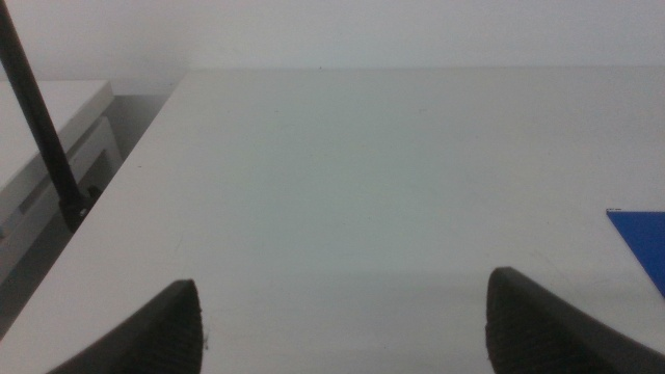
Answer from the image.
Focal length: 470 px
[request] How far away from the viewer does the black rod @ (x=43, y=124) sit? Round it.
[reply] 16in
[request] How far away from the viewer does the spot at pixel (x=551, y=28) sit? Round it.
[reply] 23in
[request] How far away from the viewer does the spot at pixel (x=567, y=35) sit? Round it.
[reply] 23in
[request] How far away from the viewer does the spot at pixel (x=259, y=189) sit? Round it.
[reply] 15in
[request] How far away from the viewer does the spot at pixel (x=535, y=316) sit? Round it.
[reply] 4in
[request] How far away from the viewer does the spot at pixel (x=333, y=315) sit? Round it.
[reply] 11in
